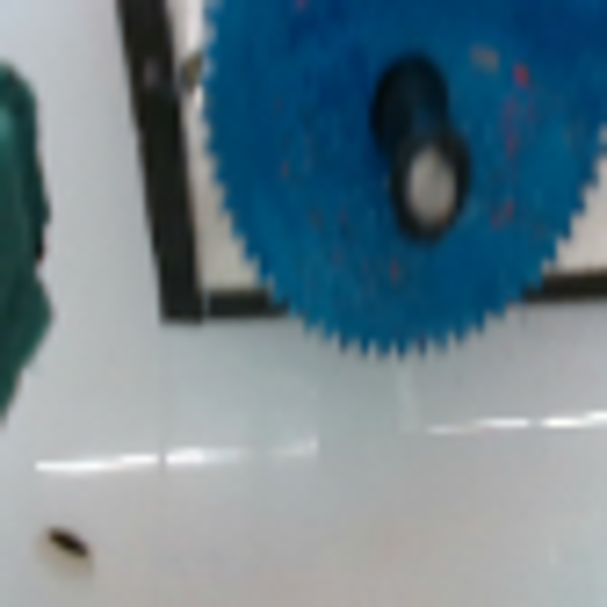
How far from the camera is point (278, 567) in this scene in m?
0.34

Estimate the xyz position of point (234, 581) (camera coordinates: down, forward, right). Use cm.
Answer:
(19.1, 34.5, -4.9)

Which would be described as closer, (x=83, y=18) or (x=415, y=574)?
(x=83, y=18)

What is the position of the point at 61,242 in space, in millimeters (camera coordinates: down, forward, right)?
(-35, 281, -135)

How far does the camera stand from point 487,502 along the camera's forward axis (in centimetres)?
31.7

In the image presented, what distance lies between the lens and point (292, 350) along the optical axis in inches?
11.46

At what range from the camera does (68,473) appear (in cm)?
32.6

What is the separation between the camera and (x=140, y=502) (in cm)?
32.8

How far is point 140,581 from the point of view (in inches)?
13.81

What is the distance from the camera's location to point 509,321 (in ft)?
0.93

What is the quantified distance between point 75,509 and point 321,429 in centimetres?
18.0

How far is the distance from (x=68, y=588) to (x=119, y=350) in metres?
0.21

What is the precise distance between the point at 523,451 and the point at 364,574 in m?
0.13

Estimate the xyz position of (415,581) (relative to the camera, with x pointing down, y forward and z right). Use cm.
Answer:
(18.8, 33.8, 7.4)

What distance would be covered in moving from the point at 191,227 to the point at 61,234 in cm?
7.4

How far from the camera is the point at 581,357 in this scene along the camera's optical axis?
288 millimetres

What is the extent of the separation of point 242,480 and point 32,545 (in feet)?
0.58

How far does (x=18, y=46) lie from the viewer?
0.25m

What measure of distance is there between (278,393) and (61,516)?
0.18m
